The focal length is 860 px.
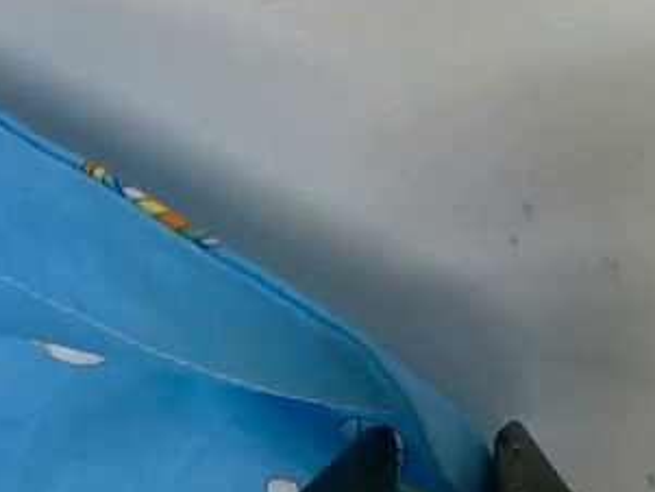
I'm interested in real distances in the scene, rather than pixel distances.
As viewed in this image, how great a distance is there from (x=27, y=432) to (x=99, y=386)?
0.076 ft

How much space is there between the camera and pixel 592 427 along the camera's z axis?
0.158 m

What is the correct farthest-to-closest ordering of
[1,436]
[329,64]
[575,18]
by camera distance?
[1,436] → [329,64] → [575,18]

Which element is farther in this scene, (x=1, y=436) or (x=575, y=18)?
(x=1, y=436)

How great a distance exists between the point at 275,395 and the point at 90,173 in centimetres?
5.1

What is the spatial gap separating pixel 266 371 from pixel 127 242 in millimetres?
32

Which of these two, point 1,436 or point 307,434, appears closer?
point 307,434

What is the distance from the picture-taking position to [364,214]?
16.9 centimetres

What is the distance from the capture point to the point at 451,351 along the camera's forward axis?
168mm

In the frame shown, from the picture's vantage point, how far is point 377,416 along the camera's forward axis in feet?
0.477

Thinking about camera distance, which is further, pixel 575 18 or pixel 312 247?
pixel 312 247

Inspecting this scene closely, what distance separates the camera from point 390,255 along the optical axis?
0.553ft

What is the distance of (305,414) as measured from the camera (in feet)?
0.535

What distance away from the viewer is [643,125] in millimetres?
138

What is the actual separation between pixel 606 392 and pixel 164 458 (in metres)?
0.092

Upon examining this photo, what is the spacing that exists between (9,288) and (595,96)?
11.0cm

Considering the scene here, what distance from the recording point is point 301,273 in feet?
0.591

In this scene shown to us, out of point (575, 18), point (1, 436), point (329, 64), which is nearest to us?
point (575, 18)

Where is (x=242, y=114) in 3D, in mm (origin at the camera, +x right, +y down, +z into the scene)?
(-16, -25, 176)

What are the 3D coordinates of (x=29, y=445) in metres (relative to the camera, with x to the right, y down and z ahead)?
(-0.065, 0.044, 0.199)

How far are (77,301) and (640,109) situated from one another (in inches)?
4.06

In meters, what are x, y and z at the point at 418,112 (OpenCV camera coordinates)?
(0.017, -0.024, 0.157)

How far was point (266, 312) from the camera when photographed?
0.148 metres
